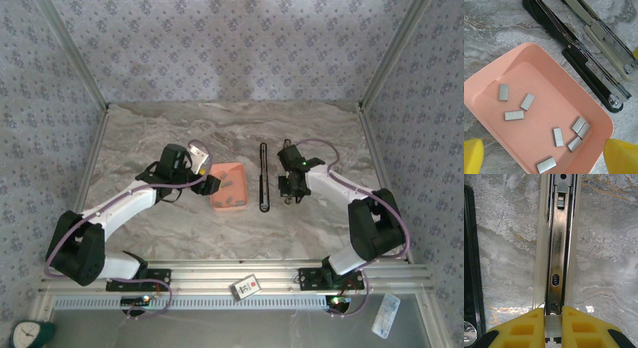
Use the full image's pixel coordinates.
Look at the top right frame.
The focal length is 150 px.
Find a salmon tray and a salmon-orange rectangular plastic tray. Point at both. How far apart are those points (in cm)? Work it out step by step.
Salmon tray: at (475, 102), depth ≈ 20.8 cm
Salmon-orange rectangular plastic tray: at (468, 95), depth ≈ 19.1 cm
Offset across the image ≈ 1.1 cm
Depth offset = 20.8 - 19.1 = 1.7 cm
Total distance = √(offset across the image² + depth offset²) = √(1.1² + 1.7²) = 2.0 cm
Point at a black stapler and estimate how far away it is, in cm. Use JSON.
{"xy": [570, 53], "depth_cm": 27.7}
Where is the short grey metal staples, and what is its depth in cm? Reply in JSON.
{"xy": [513, 114], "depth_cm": 21.3}
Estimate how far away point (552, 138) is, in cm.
22.1
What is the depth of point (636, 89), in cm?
30.6
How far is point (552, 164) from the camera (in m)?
0.203
